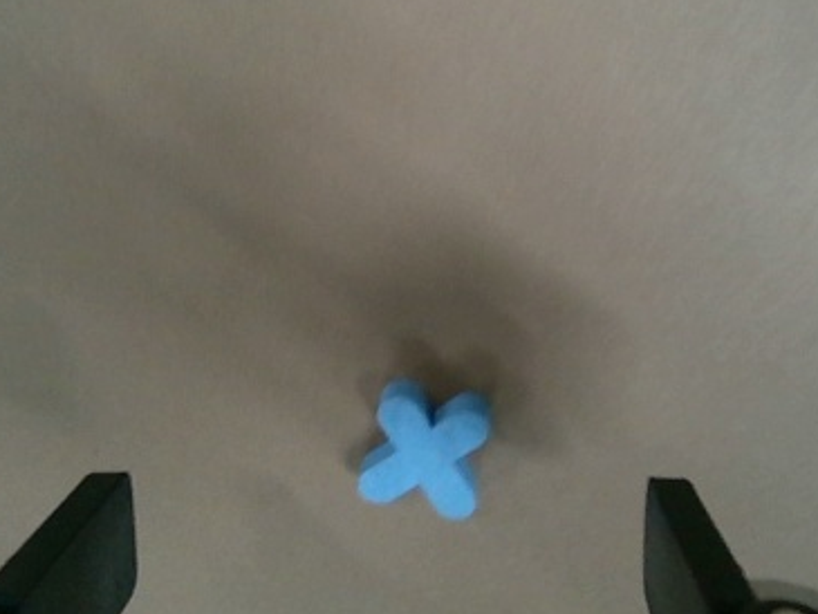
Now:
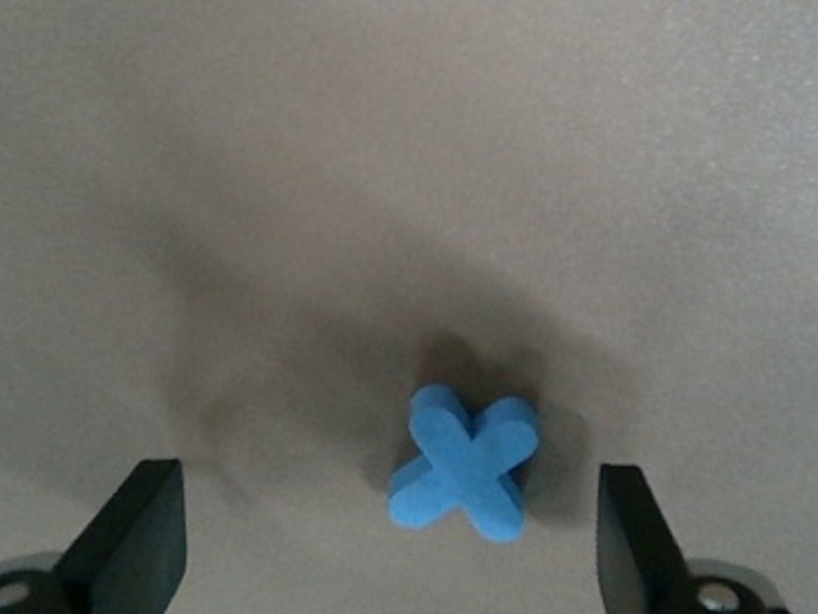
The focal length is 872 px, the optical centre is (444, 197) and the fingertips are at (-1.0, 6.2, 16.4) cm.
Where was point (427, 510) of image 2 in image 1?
[392, 487]
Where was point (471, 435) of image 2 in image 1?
[431, 424]
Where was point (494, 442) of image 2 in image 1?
[450, 432]
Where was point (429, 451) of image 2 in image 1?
[394, 436]
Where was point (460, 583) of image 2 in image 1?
[420, 557]
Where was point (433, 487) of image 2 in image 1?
[397, 468]
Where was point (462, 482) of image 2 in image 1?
[423, 465]
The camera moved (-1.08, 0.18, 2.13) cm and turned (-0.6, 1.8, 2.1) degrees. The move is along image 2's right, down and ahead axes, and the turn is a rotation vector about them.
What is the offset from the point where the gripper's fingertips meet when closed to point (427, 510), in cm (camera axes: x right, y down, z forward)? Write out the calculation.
Match in image 1: (392, 487)
Lens distortion: small
Corrected for the turn = (392, 487) rotated by (0.6, -1.8, -2.1) degrees = (375, 480)
Disparity in x = 375 − 427 = -52 px
Pixels from centre = 375 − 444 = -69 px
Depth = (focal length × move right − pixels from centre × move ahead) / disparity = (872 × (-1.08) − (-69) × 2.13) / (-52) = (-941.76 − (-146.97)) / (-52) = -794.79 / (-52) = 15.3 cm
Right of the camera = (x − centre x) × depth / focal length = (427 − 444) × 15.3 / 872 = -0.3 cm
Down from the camera = (y − centre y) × depth / focal length = (510 − 197) × 15.3 / 872 = 5.5 cm
Offset = (right, down, depth) − fingertips = (-0.3, 5.5, 15.3) − (-1.0, 6.2, 16.4) = (0.7, -0.7, -1.1) cm
Would closing now pinch that exact spot? yes
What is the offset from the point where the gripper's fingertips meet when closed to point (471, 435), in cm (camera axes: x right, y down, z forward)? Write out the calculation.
Match in image 1: (431, 424)
Lens distortion: small
Corrected for the turn = (431, 424) rotated by (0.6, -1.8, -2.1) degrees = (412, 415)
Disparity in x = 412 − 471 = -59 px
Pixels from centre = 412 − 444 = -32 px
Depth = (focal length × move right − pixels from centre × move ahead) / disparity = (872 × (-1.08) − (-32) × 2.13) / (-59) = (-941.76 − (-68.16)) / (-59) = -873.6 / (-59) = 14.8 cm
Right of the camera = (x − centre x) × depth / focal length = (471 − 444) × 14.8 / 872 = 0.5 cm
Down from the camera = (y − centre y) × depth / focal length = (435 − 197) × 14.8 / 872 = 4.0 cm
Offset = (right, down, depth) − fingertips = (0.5, 4.0, 14.8) − (-1.0, 6.2, 16.4) = (1.5, -2.2, -1.6) cm
Would closing now pinch that exact spot? no
